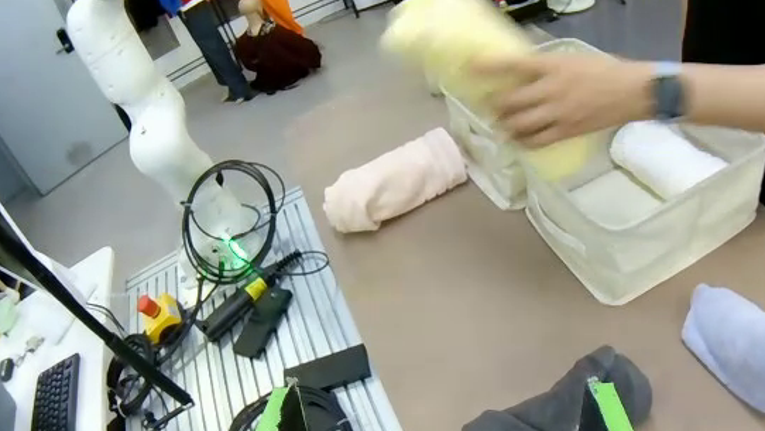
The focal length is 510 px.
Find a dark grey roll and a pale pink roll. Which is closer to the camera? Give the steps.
Dark grey roll: at (549, 420), depth ≈ 46.1 cm
Pale pink roll: at (395, 178), depth ≈ 76.6 cm
Comparison: 46.1 < 76.6
Answer: dark grey roll
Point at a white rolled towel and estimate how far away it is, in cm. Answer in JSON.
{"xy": [665, 156], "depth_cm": 68.3}
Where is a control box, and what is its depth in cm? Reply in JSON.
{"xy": [237, 304], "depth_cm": 93.1}
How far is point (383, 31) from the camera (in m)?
3.627
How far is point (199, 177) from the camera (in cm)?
89.5
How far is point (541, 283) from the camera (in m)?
0.665
